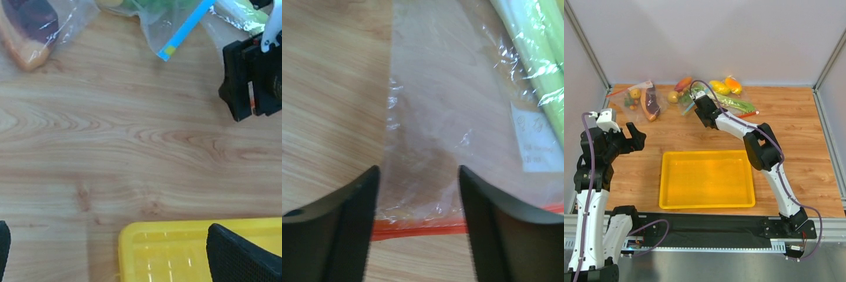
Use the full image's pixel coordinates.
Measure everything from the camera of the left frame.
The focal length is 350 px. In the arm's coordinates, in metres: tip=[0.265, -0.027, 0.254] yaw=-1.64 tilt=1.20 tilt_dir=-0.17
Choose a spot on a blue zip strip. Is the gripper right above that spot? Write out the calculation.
Blue zip strip: pixel (196, 17)
Spot straight below the gripper: (48, 273)
Gap right in the picture ≈ 0.165 m
Gap up in the picture ≈ 0.331 m
Picture right, in the arm's axes = (cos(yaw), sin(yaw)) = (cos(-1.64), sin(-1.64)) = (-0.069, -0.998)
Picture up, in the arm's axes = (-sin(yaw), cos(yaw)) = (0.998, -0.069)
Move = gap right · picture right + gap up · picture up = 0.165 · (-0.069, -0.998) + 0.331 · (0.998, -0.069) = (0.319, -0.188) m
Target = tip + move = (0.265, -0.027) + (0.319, -0.188) = (0.584, -0.215) m
Distance to move = √(0.319² + (-0.188)²) = 0.370 m
Lined up (within 0.02 m)? 0.370 ≥ 0.02, so no
